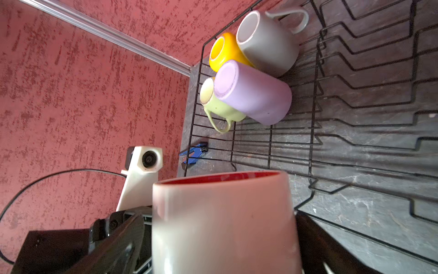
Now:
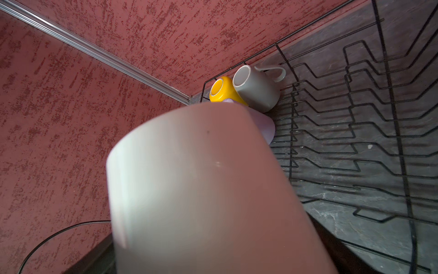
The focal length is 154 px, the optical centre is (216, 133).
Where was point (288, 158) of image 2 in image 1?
[307, 133]
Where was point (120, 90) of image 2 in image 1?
[112, 63]
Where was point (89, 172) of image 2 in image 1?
[92, 154]
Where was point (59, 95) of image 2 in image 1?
[45, 74]
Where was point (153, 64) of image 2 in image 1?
[144, 28]
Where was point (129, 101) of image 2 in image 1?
[124, 76]
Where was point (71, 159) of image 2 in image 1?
[72, 142]
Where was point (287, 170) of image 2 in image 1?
[307, 147]
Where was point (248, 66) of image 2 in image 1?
[256, 13]
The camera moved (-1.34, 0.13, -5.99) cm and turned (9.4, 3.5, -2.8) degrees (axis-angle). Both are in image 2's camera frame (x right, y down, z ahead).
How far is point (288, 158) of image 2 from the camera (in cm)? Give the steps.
Match in image 1: (307, 133)
Lens distortion: small
Without the rotation = (307, 133) rotated by (-9.4, -3.5, 2.8) degrees = (295, 162)
Shift in x = 295 − 288 = 7 px, too small to triangulate
Depth ≈ 34.4 cm
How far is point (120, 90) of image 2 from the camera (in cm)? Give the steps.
Match in image 1: (112, 63)
Lens distortion: small, but non-square pixels can throw off triangulation
Depth ≈ 66.0 cm
